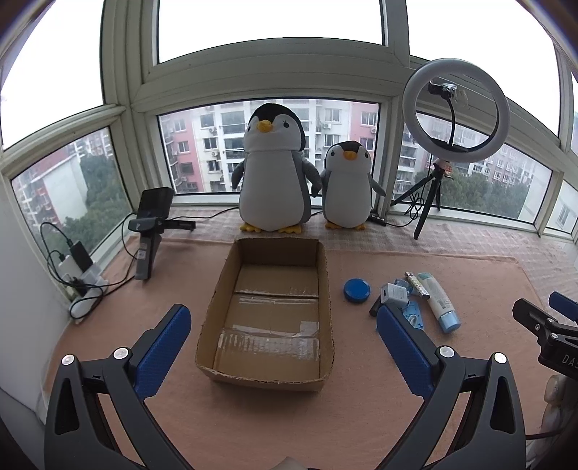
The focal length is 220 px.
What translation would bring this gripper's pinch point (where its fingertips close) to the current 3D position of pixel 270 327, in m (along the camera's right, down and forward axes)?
(-0.023, 0.103, 0.206)

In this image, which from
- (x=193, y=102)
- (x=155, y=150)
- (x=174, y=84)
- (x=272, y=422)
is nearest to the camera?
(x=272, y=422)

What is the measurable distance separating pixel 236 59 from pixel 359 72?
0.922 ft

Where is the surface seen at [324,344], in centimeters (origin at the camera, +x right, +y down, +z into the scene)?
(5.6, 14.3, 28.1)

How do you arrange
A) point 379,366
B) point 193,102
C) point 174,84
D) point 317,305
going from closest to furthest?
point 379,366
point 317,305
point 174,84
point 193,102

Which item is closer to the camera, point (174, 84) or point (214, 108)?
point (174, 84)

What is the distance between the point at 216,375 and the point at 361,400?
19.7 centimetres

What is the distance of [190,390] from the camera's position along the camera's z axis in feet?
0.82

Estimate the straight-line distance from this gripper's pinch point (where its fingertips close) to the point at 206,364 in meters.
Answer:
0.22

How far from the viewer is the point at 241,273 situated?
430mm

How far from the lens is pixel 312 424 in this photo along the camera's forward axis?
0.702 feet

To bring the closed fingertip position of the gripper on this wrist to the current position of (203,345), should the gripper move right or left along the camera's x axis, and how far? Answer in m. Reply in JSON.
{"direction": "left", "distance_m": 0.109}

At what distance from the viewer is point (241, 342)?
0.32 meters

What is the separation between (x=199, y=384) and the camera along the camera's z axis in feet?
0.85

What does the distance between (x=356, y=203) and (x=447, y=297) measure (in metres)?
0.29

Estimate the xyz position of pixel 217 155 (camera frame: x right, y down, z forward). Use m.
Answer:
(-0.199, -0.253, 0.604)

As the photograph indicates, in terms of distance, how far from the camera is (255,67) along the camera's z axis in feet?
1.28

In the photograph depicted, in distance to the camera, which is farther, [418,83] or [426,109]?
[426,109]

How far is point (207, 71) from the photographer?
39.5 cm

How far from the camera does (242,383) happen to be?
0.23 metres

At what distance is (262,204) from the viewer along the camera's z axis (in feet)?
1.66

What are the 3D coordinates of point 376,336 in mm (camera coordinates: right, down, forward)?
(149, 155, 314)

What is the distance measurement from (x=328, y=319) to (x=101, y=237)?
638 millimetres

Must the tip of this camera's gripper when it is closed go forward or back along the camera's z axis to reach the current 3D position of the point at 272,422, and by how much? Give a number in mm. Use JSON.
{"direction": "forward", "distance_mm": 88}

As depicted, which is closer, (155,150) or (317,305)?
(317,305)

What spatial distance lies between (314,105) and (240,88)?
190 millimetres

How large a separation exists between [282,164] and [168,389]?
477 millimetres
